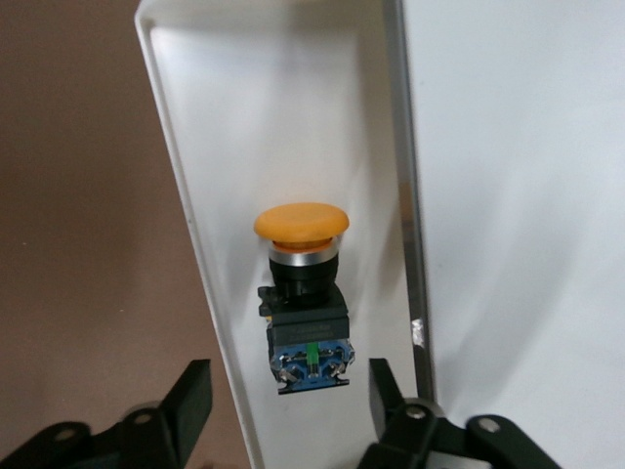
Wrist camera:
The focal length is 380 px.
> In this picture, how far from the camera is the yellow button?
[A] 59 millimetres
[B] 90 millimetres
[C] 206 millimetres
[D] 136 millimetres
D
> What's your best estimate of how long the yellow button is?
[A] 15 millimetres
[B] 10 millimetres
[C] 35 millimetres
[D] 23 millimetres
C
